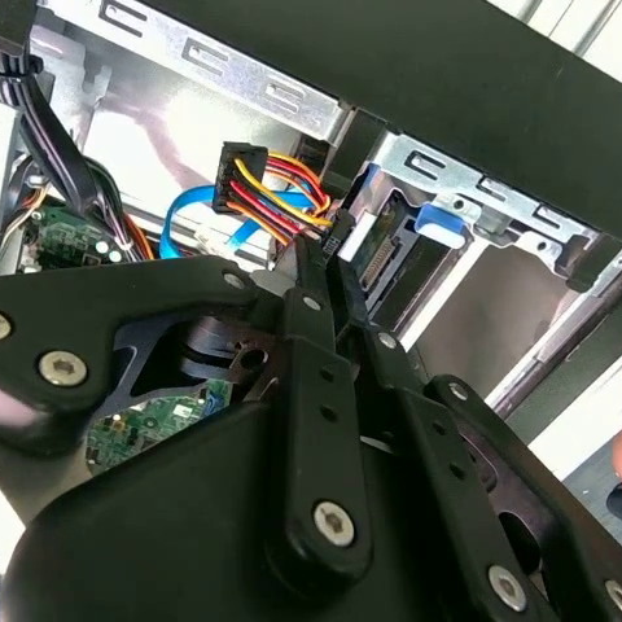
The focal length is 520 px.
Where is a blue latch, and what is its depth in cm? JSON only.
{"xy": [438, 226], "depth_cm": 16.8}
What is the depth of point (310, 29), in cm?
12.7
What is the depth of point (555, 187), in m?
0.150
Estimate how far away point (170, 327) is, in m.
0.107
